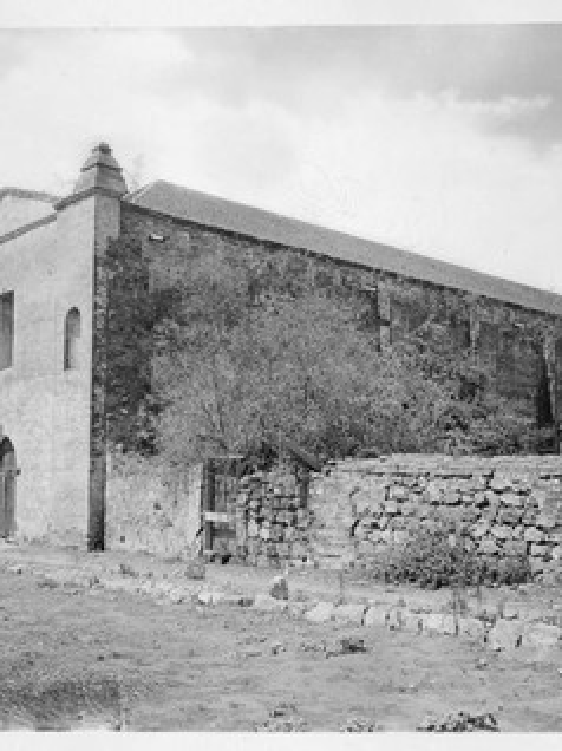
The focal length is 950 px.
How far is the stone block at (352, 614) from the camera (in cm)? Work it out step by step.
Endpoints: (332, 611), (365, 614)
Actual size ≈ 31.5 cm
Apparent size = √((365 - 332)² + (614 - 611)²) = 33 px
Depth = focal length · actual size / apparent size = 950 · 31.5 / 33 = 906.8 cm
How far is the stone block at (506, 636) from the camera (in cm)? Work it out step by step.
Endpoints: (486, 635), (522, 635)
Actual size ≈ 29.6 cm
Apparent size = 522 - 486 = 36 px
Depth = focal length · actual size / apparent size = 950 · 29.6 / 36 = 781.1 cm
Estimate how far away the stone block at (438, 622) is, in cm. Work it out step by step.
Endpoints: (421, 623), (456, 624)
Actual size ≈ 31.9 cm
Apparent size = √((456 - 421)² + (624 - 623)²) = 35 px
Depth = focal length · actual size / apparent size = 950 · 31.9 / 35 = 865.9 cm
